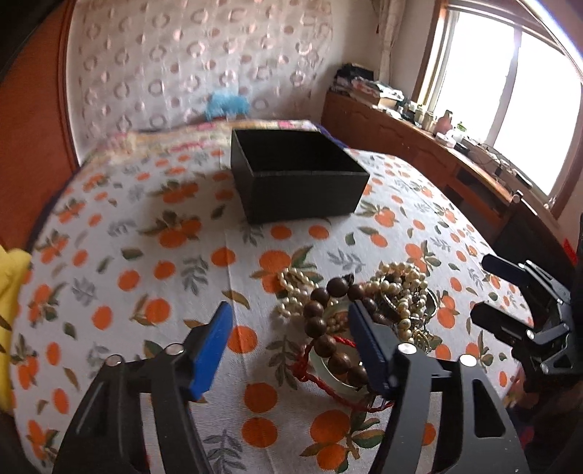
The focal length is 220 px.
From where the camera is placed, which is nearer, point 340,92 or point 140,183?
point 140,183

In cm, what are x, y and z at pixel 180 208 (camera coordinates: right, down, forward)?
(-11.8, -4.2, 21.7)

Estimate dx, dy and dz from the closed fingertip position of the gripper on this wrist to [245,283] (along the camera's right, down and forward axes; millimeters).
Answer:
(-36, -7, 42)

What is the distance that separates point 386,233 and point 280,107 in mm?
2045

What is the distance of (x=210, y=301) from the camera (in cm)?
15.6

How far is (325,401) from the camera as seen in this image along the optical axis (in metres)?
0.120

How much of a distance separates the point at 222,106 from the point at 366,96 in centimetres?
121.2

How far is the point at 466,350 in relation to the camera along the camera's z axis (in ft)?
0.507

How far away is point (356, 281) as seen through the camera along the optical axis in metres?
0.193

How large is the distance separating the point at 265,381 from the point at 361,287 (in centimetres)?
9.4

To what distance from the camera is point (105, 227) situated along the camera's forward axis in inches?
7.09

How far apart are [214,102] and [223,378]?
6.816 ft

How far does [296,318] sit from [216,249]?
0.091 metres

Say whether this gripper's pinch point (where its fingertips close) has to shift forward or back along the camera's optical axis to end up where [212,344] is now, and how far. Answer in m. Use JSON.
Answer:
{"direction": "back", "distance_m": 0.050}

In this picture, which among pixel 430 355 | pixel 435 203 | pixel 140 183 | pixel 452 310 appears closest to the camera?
pixel 430 355

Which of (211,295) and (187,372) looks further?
(211,295)

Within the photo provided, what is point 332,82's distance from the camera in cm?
176.8

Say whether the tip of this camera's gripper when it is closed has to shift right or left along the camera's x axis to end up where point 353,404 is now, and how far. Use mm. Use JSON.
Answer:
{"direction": "right", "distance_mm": 41}

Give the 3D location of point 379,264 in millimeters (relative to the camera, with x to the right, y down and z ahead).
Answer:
(88, 16, 213)

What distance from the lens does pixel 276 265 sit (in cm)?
19.0

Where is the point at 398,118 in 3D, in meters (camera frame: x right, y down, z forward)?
(0.798, -0.962, 1.323)

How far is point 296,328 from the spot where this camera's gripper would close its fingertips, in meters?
0.034

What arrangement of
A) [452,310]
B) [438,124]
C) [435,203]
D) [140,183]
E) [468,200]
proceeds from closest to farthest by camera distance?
1. [452,310]
2. [140,183]
3. [435,203]
4. [468,200]
5. [438,124]

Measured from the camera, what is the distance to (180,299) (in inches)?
5.96

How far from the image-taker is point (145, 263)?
16.5 centimetres

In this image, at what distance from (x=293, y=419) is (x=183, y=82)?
6.931ft

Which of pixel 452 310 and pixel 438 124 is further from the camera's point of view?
pixel 438 124
